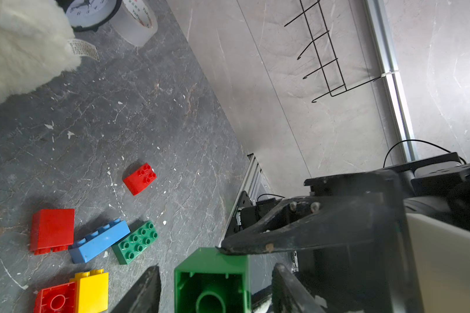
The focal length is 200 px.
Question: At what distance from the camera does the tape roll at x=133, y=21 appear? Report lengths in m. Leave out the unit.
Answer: 0.396

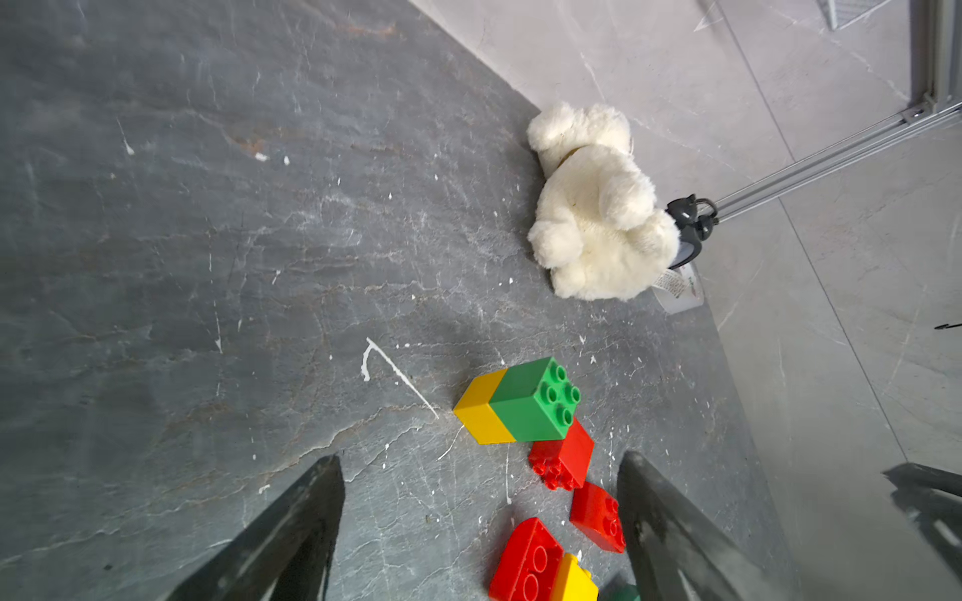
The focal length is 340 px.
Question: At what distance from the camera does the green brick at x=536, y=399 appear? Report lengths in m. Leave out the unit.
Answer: 0.187

